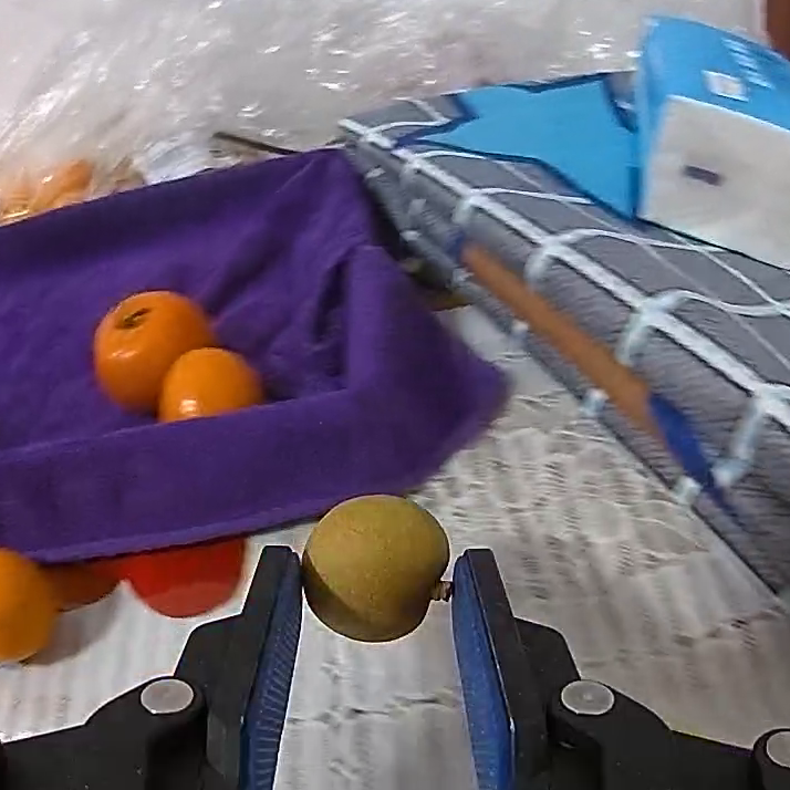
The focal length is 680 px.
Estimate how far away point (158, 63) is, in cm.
40.9
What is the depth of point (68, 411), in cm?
24.4
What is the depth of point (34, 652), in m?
0.160
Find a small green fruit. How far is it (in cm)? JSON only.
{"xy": [373, 558], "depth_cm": 11.2}
